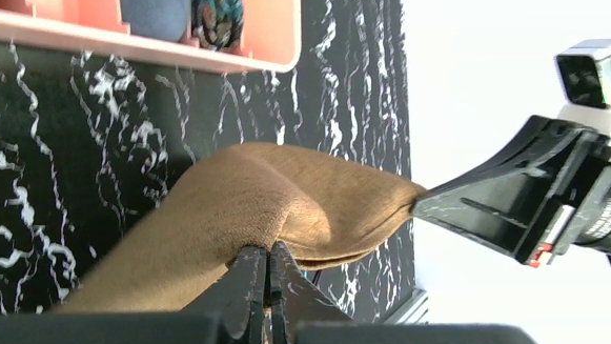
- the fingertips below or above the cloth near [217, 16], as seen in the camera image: below
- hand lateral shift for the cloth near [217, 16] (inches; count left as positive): 2
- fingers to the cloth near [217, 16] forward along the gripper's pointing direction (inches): 10
